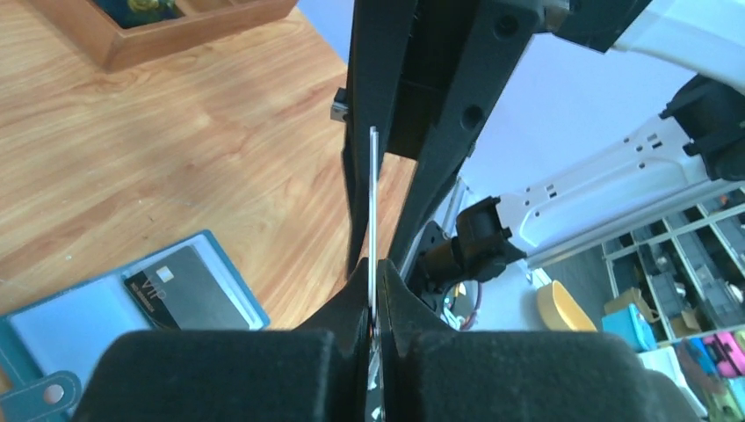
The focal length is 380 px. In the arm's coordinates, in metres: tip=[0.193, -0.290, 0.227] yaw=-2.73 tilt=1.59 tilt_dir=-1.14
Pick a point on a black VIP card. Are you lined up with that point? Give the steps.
Black VIP card: at (174, 289)
Where the gripper would land, going straight down: (181, 386)
Gap right in the picture ≈ -0.034 m
Gap up in the picture ≈ 0.060 m
Picture right, in the arm's axes = (cos(yaw), sin(yaw)) = (cos(-2.73), sin(-2.73)) = (-0.916, -0.400)
Picture up, in the arm's axes = (-sin(yaw), cos(yaw)) = (0.400, -0.916)
Move = gap right × picture right + gap up × picture up = -0.034 × (-0.916, -0.400) + 0.060 × (0.400, -0.916) = (0.055, -0.041) m
Goal = tip + move = (0.193, -0.290) + (0.055, -0.041) = (0.248, -0.331) m
Length of the move = √(0.055² + (-0.041)²) = 0.069 m
Lined up (within 0.02 m)? 0.069 ≥ 0.02, so no
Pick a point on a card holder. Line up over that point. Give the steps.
Card holder: at (61, 331)
Where the gripper would land, going straight down: (181, 386)
Gap right in the picture ≈ -0.085 m
Gap up in the picture ≈ 0.011 m
Picture right, in the arm's axes = (cos(yaw), sin(yaw)) = (cos(-2.73), sin(-2.73)) = (-0.916, -0.400)
Picture up, in the arm's axes = (-sin(yaw), cos(yaw)) = (0.400, -0.916)
Move = gap right × picture right + gap up × picture up = -0.085 × (-0.916, -0.400) + 0.011 × (0.400, -0.916) = (0.082, 0.024) m
Goal = tip + move = (0.193, -0.290) + (0.082, 0.024) = (0.275, -0.266) m
Length of the move = √(0.082² + 0.024²) = 0.085 m
Lined up to begin with (within 0.02 m)? 0.085 ≥ 0.02, so no
